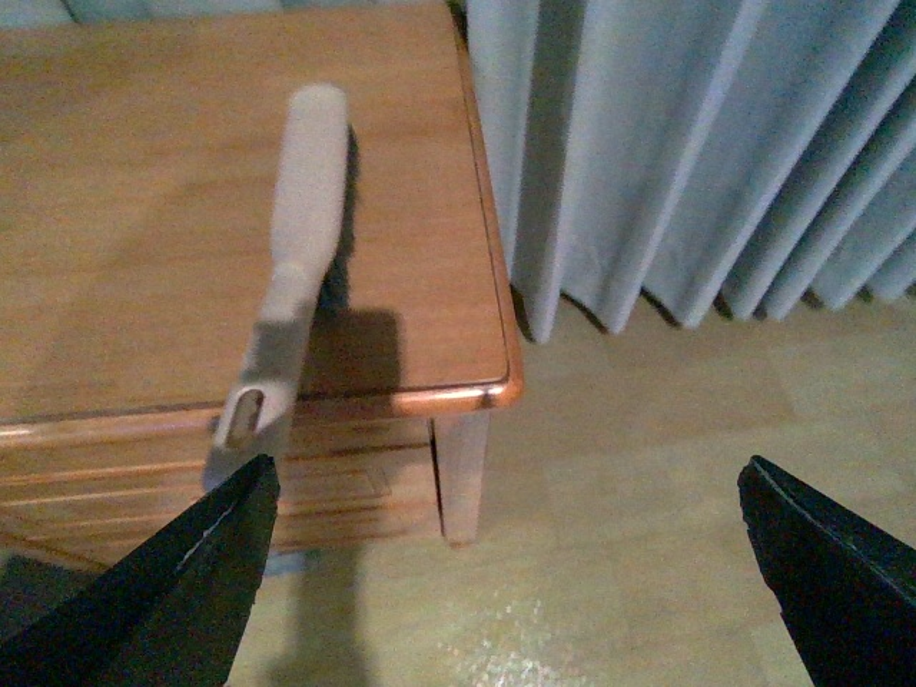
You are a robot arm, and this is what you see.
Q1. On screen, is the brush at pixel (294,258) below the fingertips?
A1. no

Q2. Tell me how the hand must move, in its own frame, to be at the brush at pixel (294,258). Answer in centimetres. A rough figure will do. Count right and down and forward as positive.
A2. [-9, 3, 19]

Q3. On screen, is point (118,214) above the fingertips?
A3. yes

